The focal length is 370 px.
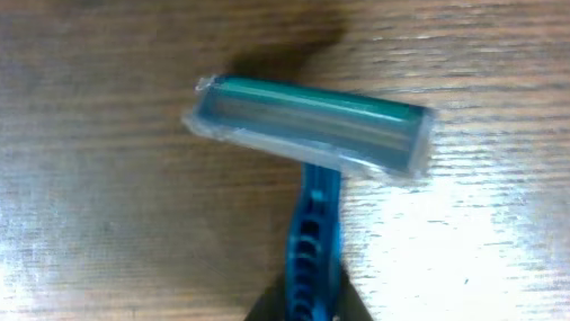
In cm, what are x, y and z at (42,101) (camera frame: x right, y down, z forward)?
(-5.0, -1.2, 7.8)

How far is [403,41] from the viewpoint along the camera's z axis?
72 millimetres

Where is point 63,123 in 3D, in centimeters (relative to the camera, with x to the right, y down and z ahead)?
(-4.7, -0.8, 7.9)

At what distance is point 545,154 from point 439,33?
38mm

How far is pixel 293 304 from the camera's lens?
84 mm

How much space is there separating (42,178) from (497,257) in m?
0.11

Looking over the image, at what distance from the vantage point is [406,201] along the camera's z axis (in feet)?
0.28

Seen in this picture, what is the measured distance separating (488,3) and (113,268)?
10.3cm

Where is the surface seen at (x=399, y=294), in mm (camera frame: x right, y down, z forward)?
(30, 36, 95)

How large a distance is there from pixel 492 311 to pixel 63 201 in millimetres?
114

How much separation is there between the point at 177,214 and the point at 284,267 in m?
0.03

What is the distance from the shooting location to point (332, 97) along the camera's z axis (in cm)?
6.8

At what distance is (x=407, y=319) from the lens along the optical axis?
3.86 inches

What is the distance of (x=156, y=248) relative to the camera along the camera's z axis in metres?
0.09

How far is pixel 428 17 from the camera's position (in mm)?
70

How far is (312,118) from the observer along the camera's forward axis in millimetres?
68

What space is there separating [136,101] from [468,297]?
0.10 meters

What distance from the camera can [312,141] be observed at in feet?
0.23

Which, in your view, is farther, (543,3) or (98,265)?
(98,265)
